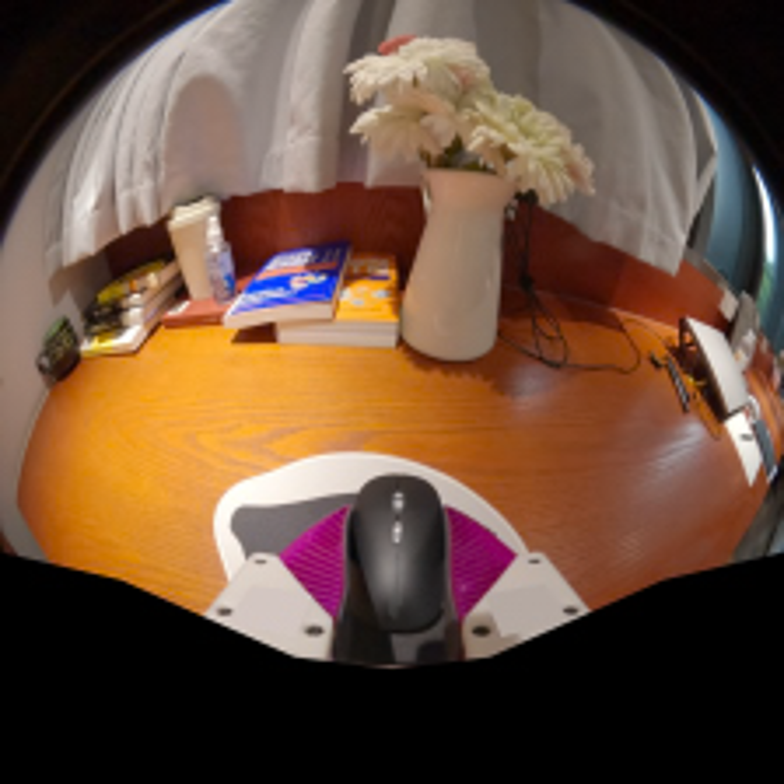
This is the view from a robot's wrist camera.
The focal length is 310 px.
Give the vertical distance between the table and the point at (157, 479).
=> Its height is 0.0 centimeters.
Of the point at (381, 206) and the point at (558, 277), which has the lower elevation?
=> It's the point at (558, 277).
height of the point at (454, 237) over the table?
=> Its height is 14.2 centimeters.
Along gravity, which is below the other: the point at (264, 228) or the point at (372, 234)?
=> It's the point at (372, 234).
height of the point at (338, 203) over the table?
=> It's 13.3 centimeters up.
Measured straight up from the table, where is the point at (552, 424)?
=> Its height is 0.0 centimeters.
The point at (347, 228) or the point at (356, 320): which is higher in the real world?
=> The point at (347, 228) is higher.
